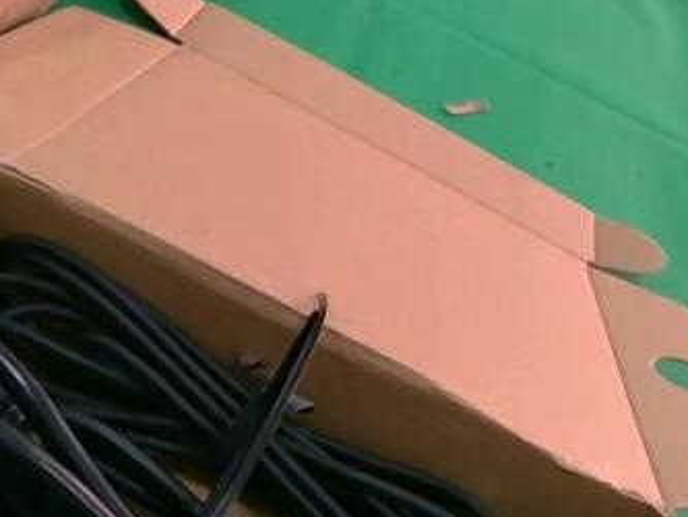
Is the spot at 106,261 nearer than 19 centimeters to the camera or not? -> Nope.
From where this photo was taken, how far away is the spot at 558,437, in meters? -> 0.265 meters.
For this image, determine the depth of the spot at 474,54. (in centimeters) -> 50.8 centimeters.
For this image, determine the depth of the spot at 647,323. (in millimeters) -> 368 millimeters.
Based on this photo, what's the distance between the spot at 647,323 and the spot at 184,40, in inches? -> 10.1 inches.
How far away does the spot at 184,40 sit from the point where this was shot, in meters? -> 0.394 meters.
